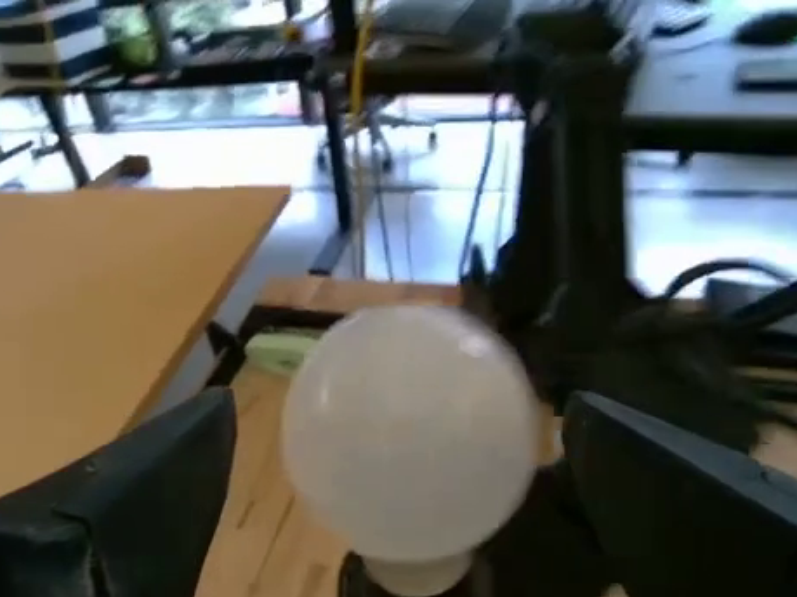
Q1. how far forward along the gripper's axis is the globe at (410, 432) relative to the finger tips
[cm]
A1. around 1.8 cm

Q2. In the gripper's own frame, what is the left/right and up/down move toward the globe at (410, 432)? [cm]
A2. right 0.7 cm; down 1.5 cm

